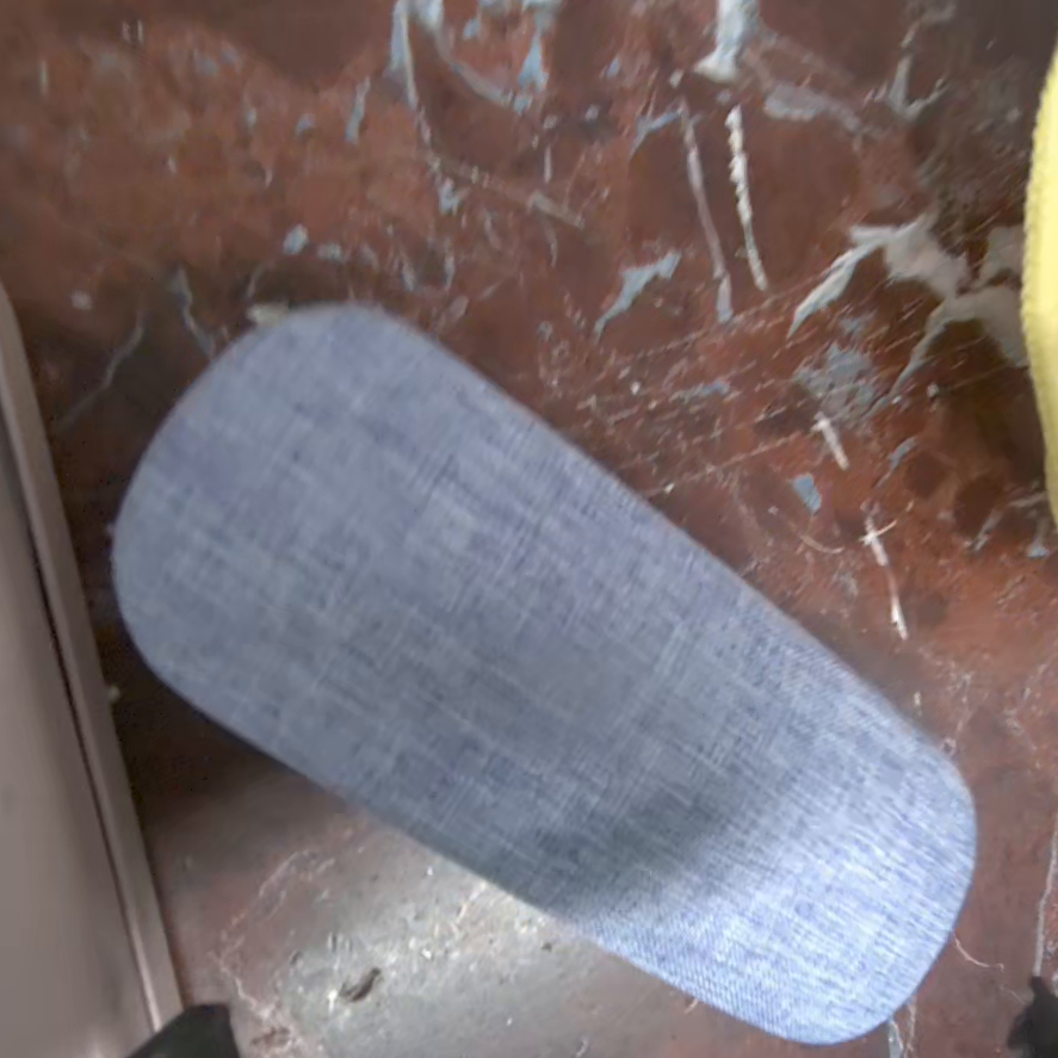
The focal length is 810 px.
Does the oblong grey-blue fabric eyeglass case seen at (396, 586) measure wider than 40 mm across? Yes
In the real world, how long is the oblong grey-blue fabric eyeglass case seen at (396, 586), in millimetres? 153 mm
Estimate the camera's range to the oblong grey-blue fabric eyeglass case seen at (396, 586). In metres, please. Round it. 0.11 m
